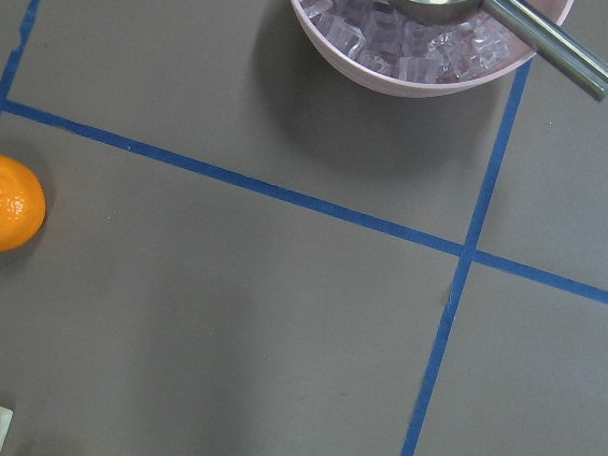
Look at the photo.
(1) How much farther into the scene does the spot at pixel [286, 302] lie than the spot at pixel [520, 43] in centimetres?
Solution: 5.4 centimeters.
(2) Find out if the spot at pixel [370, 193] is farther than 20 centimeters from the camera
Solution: Yes.
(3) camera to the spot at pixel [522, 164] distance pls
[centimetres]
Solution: 41.5 centimeters.
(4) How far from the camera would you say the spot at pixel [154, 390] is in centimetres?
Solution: 39.1 centimeters.
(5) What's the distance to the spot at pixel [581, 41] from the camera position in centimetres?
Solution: 42.4 centimeters.
